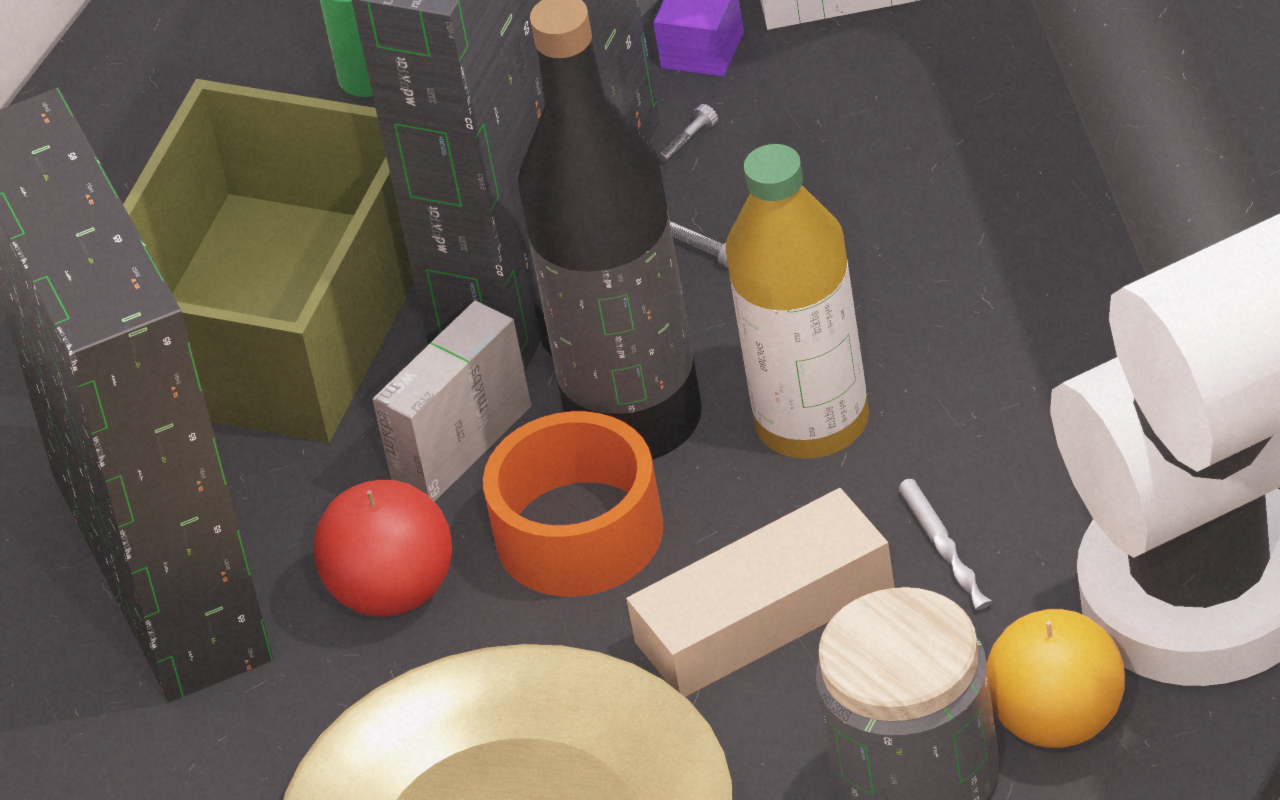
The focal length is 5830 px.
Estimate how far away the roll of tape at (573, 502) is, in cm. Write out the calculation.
True size ≈ 10.4 cm
Edge pixels: (554, 414), (593, 593)
Size in the image = √((593 − 554)² + (593 − 414)²) = 183 px
Depth = focal length × true size / size in the image = 5830 × 10.4 / 183 = 331.3 cm
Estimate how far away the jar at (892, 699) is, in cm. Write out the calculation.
True size ≈ 8.6 cm
Edge pixels: (821, 709), (989, 687)
Size in the image = √((989 − 821)² + (709 − 687)²) = 169 px
Depth = focal length × true size / size in the image = 5830 × 8.6 / 169 = 296.7 cm
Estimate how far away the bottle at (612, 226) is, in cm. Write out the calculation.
True size ≈ 7.5 cm
Edge pixels: (529, 242), (668, 217)
Size in the image = √((668 − 529)² + (242 − 217)²) = 141 px
Depth = focal length × true size / size in the image = 5830 × 7.5 / 141 = 310.1 cm
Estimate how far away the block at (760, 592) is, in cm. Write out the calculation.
True size ≈ 14.0 cm
Edge pixels: (644, 653), (878, 532)
Size in the image = √((878 − 644)² + (653 − 532)²) = 263 px
Depth = focal length × true size / size in the image = 5830 × 14.0 / 263 = 310.3 cm
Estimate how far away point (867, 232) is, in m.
3.312
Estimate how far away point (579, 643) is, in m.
3.123
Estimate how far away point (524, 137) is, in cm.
320.4
